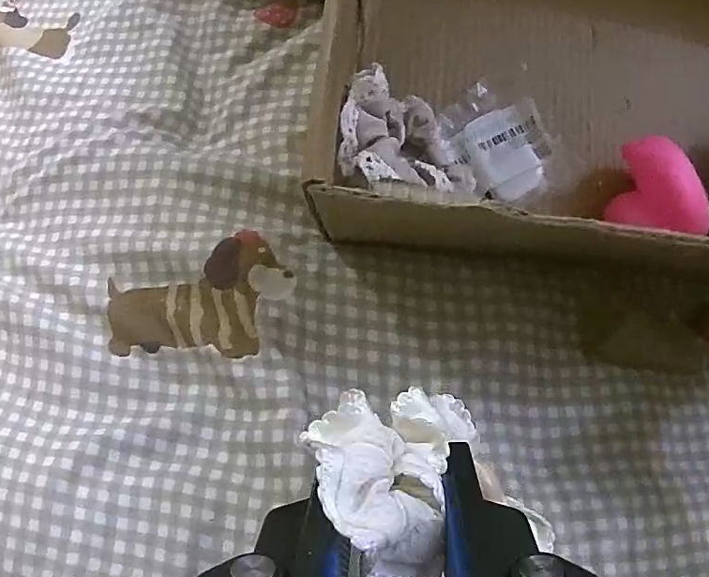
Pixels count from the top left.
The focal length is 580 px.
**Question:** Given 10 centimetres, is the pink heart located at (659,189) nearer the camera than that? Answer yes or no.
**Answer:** No.

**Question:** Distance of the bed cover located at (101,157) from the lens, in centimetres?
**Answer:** ~21.9 centimetres.

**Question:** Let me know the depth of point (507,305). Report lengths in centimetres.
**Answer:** ~20.3 centimetres.

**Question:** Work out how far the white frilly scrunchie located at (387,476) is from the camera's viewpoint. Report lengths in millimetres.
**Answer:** ~107 millimetres.

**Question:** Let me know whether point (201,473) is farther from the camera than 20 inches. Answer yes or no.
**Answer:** No.

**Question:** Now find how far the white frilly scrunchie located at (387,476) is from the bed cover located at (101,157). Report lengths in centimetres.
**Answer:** ~18.2 centimetres.

